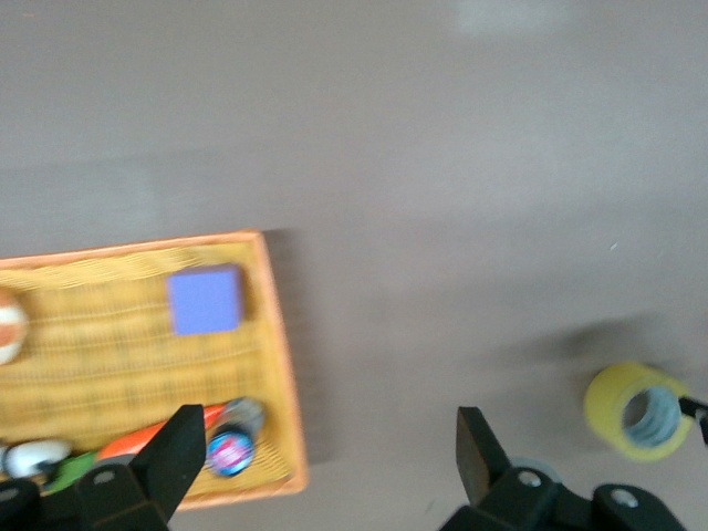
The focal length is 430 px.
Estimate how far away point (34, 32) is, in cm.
44.5
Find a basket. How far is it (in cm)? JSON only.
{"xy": [102, 370], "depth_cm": 48.2}
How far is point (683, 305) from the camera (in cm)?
55.6
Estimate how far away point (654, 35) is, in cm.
51.5
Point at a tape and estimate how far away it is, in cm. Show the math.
Position in the image: (633, 412)
Edge pixels: (618, 449), (657, 371)
Size in pixels = √((657 − 618)² + (449 − 371)²) = 87 px
True size ≈ 10.7 cm
Depth = focal length × true size / size in pixels = 430 × 10.7 / 87 = 52.9 cm
